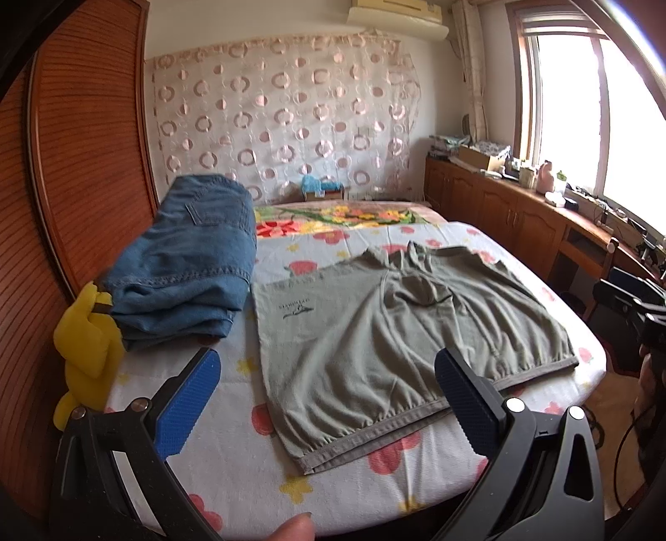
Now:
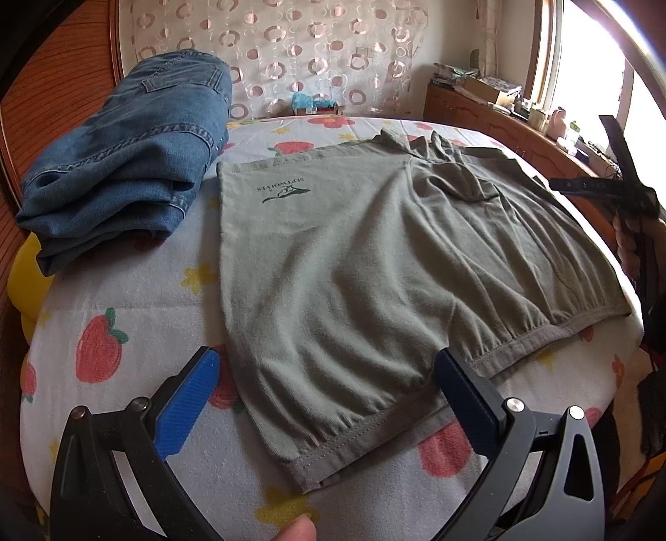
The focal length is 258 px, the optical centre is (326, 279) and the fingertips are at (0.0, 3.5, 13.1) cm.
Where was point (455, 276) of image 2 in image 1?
[398, 365]
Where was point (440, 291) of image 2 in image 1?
[388, 374]
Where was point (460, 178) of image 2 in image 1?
[420, 288]
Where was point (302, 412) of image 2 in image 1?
[306, 435]
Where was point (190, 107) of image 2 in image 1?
[232, 251]
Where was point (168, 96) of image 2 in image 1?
[215, 237]
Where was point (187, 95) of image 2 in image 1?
[229, 239]
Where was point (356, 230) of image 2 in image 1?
[341, 338]
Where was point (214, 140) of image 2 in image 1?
[250, 276]
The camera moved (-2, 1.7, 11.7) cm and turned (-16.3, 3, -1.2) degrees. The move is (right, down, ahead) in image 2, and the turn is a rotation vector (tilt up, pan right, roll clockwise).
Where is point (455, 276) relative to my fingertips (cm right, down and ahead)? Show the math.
Same point in image 1: (398, 365)
Lens distortion: small
Without the rotation = (398, 365) rotated by (16.3, -3, 1.2) degrees = (379, 289)
Shift in x = 379 − 455 = -76 px
Pixels from centre = 379 − 326 = 53 px
Depth = (focal length × move right − pixels from centre × move ahead) ÷ shift = (258 × (-2) − 53 × 11.7) ÷ (-76) = (-516 − 620.1) ÷ (-76) = -1136.1 ÷ (-76) = 14.9 cm
Right of the camera ≈ 8.1 cm
Down from the camera ≈ -0.2 cm
From the fingertips = (right, down, depth) − fingertips = (8.1, -0.2, 14.9) − (0.0, 3.5, 13.1) = (8.1, -3.7, 1.8) cm
Is that point where the fingertips would close? no
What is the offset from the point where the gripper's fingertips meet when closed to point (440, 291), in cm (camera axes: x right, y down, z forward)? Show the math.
Same point in image 1: (388, 374)
Lens distortion: small
Without the rotation = (388, 374) rotated by (16.3, -3, 1.2) degrees = (369, 297)
Shift in x = 369 − 440 = -71 px
Pixels from centre = 369 − 326 = 43 px
Depth = (focal length × move right − pixels from centre × move ahead) ÷ shift = (258 × (-2) − 43 × 11.7) ÷ (-71) = (-516 − 503.1) ÷ (-71) = -1019.1 ÷ (-71) = 14.4 cm
Right of the camera ≈ 6.8 cm
Down from the camera ≈ 0.7 cm
From the fingertips = (right, down, depth) − fingertips = (6.8, 0.7, 14.4) − (0.0, 3.5, 13.1) = (6.8, -2.8, 1.3) cm
Is that point where the fingertips would close? no
